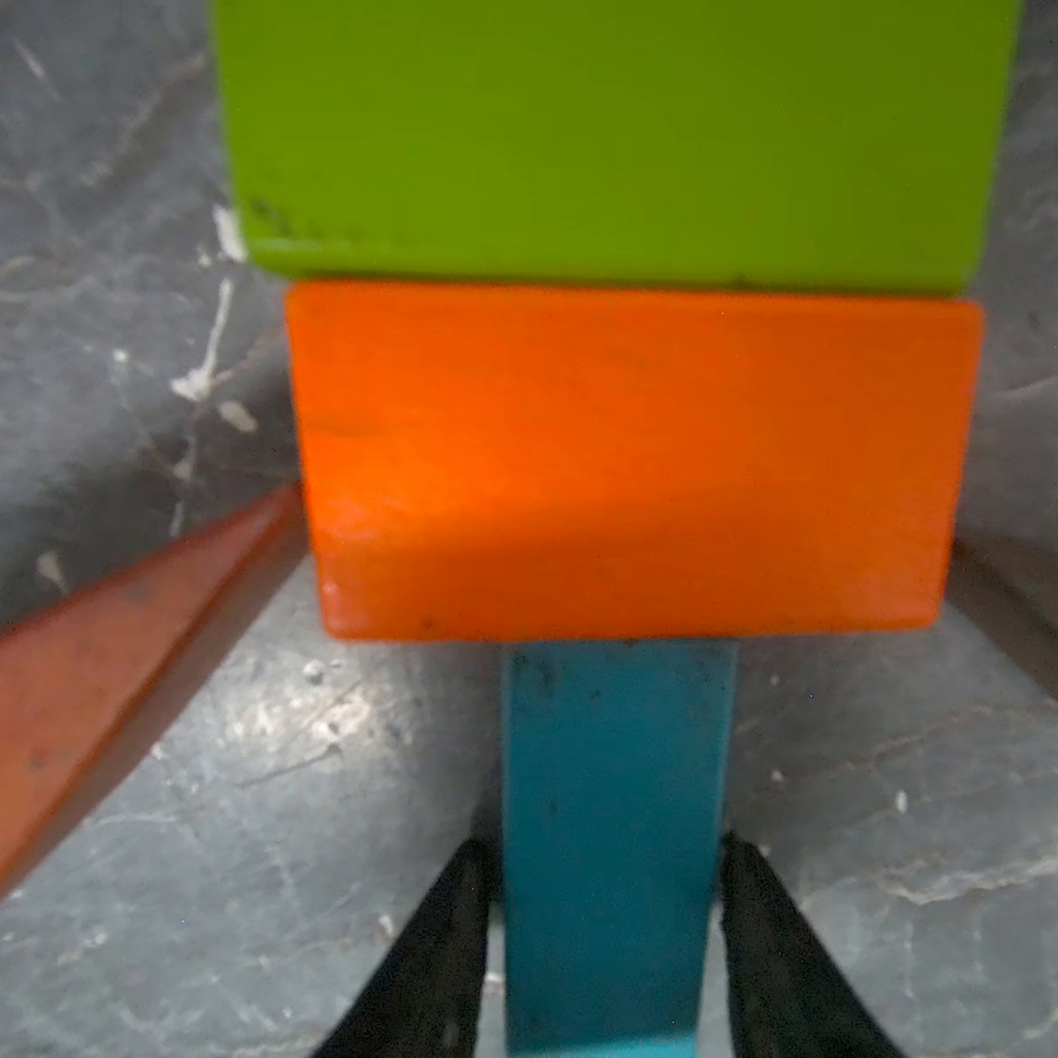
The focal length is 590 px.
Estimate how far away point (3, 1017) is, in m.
0.094
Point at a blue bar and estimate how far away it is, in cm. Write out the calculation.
Location: (619, 714)
Edges: (504, 848), (717, 849)
Apparent span = √((717 − 504)² + (849 − 848)²) = 213 px
Actual span ≈ 3.0 cm
Depth = focal length × actual span / apparent span = 590 × 3.0 / 213 = 8.3 cm
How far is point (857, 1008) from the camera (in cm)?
6.1
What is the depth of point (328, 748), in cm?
8.8
